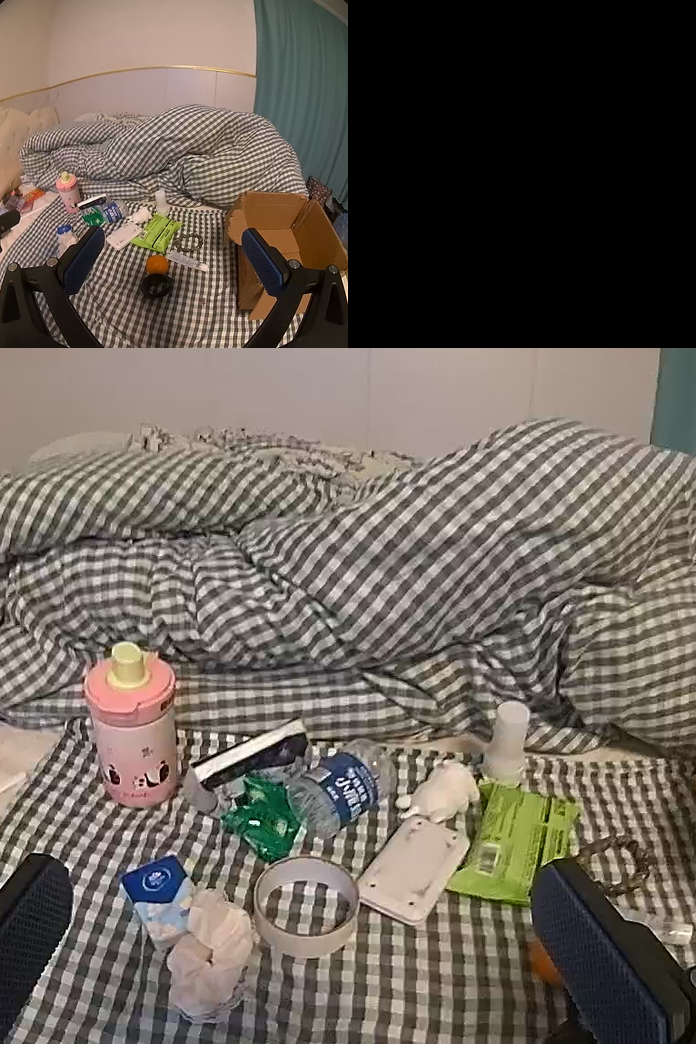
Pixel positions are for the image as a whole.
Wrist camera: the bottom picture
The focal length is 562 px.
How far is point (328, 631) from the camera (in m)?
0.544
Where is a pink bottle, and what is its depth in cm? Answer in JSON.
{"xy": [129, 733], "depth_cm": 48.4}
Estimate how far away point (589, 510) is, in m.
0.472
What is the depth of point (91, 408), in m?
1.259
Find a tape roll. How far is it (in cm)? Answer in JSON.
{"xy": [306, 944], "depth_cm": 38.6}
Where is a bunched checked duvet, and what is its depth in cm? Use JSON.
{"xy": [367, 587], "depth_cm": 51.5}
